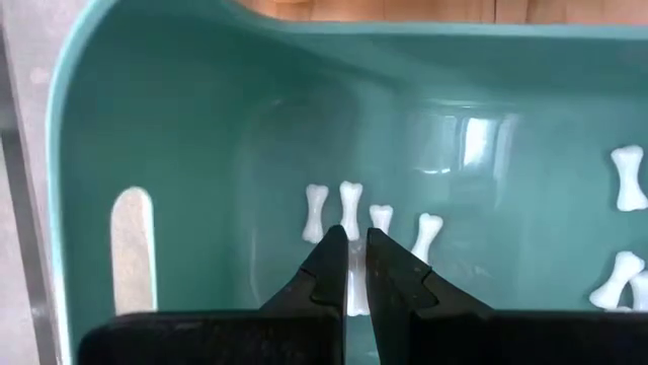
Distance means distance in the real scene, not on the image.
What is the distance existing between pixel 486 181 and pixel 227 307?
12.0 centimetres

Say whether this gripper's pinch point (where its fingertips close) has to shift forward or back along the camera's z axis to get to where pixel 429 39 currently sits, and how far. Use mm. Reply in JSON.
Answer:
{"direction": "back", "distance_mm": 25}

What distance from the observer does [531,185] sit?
13.0 centimetres

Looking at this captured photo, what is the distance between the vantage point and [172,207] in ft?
0.34

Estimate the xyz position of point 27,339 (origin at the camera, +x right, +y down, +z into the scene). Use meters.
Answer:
(-0.161, 0.083, 0.175)

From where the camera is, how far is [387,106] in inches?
5.12

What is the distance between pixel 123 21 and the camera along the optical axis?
65 millimetres

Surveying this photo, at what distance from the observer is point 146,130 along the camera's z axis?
86 mm

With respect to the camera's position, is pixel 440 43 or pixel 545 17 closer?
pixel 440 43

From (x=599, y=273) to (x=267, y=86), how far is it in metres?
0.15

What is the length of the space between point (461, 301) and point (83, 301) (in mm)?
85

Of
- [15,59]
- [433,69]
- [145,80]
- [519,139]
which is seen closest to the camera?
[145,80]

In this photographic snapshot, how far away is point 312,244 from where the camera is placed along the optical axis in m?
0.14

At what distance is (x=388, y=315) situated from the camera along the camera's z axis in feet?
0.23

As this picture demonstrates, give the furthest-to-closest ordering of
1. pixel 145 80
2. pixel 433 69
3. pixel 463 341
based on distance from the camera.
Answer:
1. pixel 433 69
2. pixel 145 80
3. pixel 463 341

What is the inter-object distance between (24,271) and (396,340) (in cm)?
20.0

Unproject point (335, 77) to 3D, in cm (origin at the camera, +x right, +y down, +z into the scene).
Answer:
(0.3, -4.1, 12.3)

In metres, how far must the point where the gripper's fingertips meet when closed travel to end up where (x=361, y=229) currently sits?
0.03

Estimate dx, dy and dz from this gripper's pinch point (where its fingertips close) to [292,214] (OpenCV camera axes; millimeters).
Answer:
(-25, -7, 32)

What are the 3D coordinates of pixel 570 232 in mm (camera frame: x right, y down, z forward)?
(98, 19, 131)

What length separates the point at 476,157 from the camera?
0.428 feet

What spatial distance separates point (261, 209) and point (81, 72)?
0.284 feet

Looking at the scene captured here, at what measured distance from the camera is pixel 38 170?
6.18 inches

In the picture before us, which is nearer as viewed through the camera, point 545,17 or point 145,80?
point 145,80

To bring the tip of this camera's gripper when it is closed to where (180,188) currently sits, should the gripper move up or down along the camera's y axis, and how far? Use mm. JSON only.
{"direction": "up", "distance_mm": 18}

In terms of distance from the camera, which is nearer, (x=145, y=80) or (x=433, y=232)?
(x=145, y=80)

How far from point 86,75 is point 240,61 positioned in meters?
0.04
